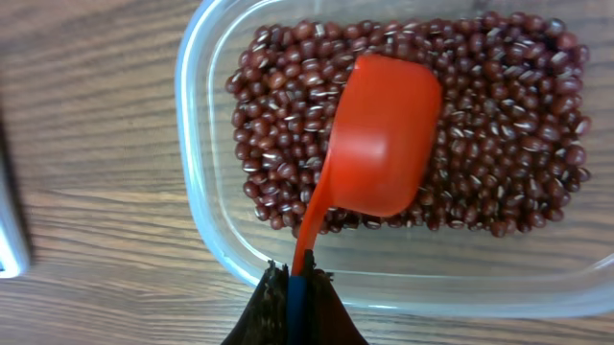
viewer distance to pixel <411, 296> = 181 millimetres
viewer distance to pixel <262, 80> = 150 millimetres
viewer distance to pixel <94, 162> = 205 millimetres
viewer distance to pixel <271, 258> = 194 millimetres
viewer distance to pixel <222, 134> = 184 millimetres
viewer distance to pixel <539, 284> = 166 millimetres
